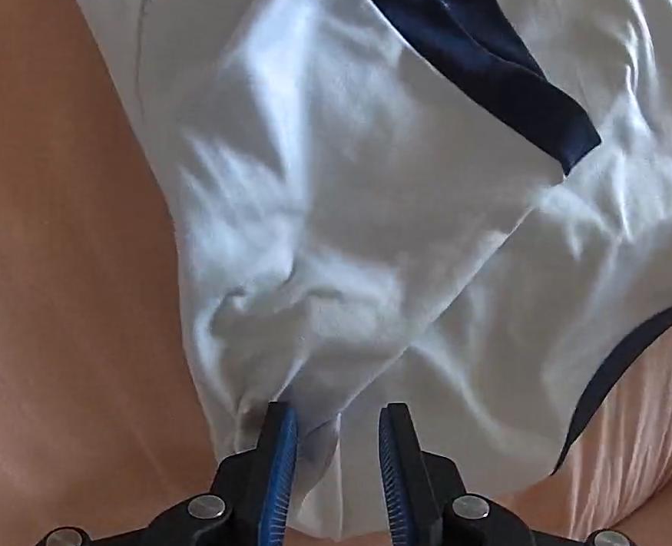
Query: Measure how much further back the spot at pixel (378, 522) is relative to the spot at pixel (230, 122). I need it in cm. Write numbers in words.
Result: five centimetres
Query: How far off is the spot at pixel (578, 235) from the spot at pixel (97, 516)? I need it in cm. Write numbers in words.
Result: twenty centimetres
Query: Give the 3D distance separating the spot at pixel (488, 94) and the spot at pixel (230, 122). I need it in cm. Write numbers in words.
Result: seven centimetres
Query: Is the spot at pixel (578, 235) further away from the camera than the spot at pixel (97, 516)? Write 1 for yes and 0 for no.
Result: 1
Query: I need to know if the spot at pixel (579, 415) is closer than 40 centimetres to the camera. Write 1 for yes and 0 for no.
Result: 1
Query: Please tell me the depth of the spot at pixel (335, 295) as seen from the camera. I need it in cm. Write numbers in words.
Result: twelve centimetres
Query: Could you tell me how far apart the spot at pixel (579, 415) and the spot at pixel (335, 295) really are? I need it in cm. Write numbers in words.
Result: thirteen centimetres
